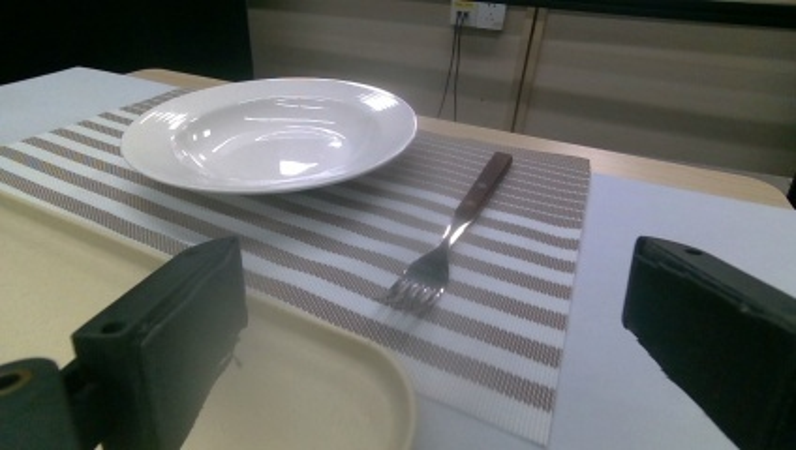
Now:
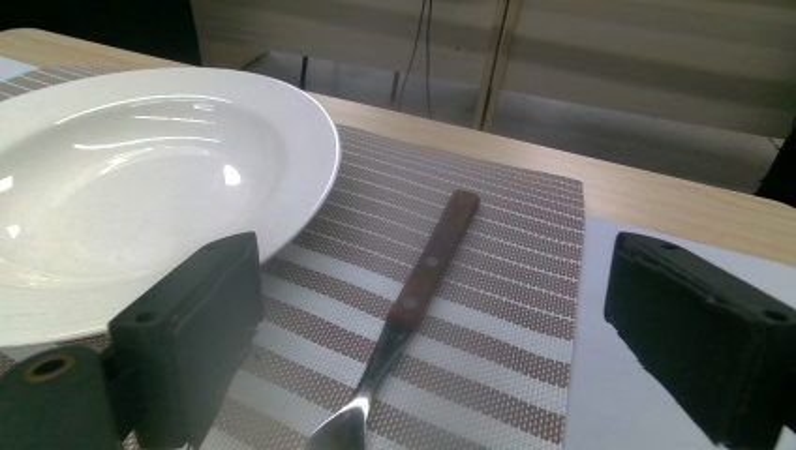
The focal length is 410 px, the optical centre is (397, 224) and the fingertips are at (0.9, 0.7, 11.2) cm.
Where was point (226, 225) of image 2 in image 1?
[336, 166]
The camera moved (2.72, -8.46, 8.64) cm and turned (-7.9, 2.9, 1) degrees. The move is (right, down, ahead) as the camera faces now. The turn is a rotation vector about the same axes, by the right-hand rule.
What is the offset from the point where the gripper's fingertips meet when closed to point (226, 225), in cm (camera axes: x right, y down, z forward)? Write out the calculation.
Match in image 1: (336, 166)
Lens distortion: small
With the camera's turn undone = (336, 166) rotated by (7.9, -2.9, -1) degrees = (311, 107)
Disparity in y = 107 - 225 = -118 px
Pixels from centre = 107 - 224 = -117 px
Depth = (focal length * move down - pixels from centre * move ahead) / disparity = (410 * (-8.46) - (-117) * 8.64) / (-118) = (-3468.6 - (-1010.88)) / (-118) = -2457.72 / (-118) = 20.8 cm
Right of the camera = (x - centre x) * depth / focal length = (226 - 397) * 20.8 / 410 = -8.7 cm
Down from the camera = (y - centre y) * depth / focal length = (225 - 224) * 20.8 / 410 = 0.1 cm
Offset = (right, down, depth) - fingertips = (-8.7, 0.1, 20.8) - (0.9, 0.7, 11.2) = (-9.6, -0.6, 9.6) cm
Between the fingers? no
